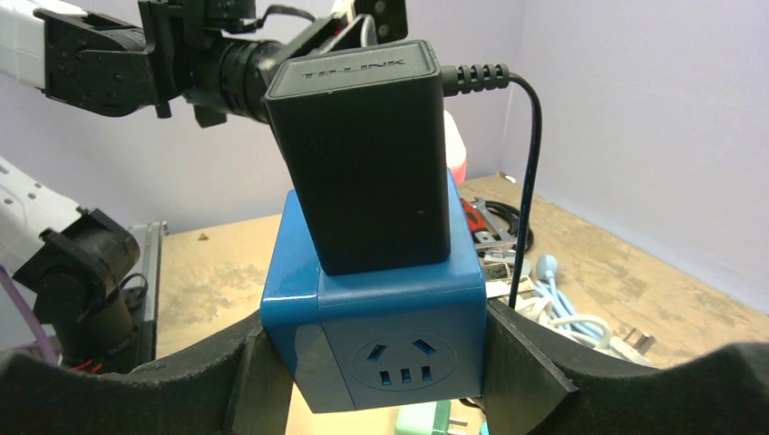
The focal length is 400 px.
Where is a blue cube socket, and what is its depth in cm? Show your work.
Pixel: (377, 333)
Opposite edges: (261, 307), (484, 283)
Size in pixels = √((484 - 261)² + (307 - 283)²) = 224 px
True size ≈ 5.7 cm
Distance from the camera = focal length · true size / size in pixels = 400 · 5.7 / 224 = 10.2 cm
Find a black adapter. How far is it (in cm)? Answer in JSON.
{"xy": [354, 100], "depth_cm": 7.4}
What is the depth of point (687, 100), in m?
0.571
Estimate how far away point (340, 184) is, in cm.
8.5
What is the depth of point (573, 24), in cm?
71.3
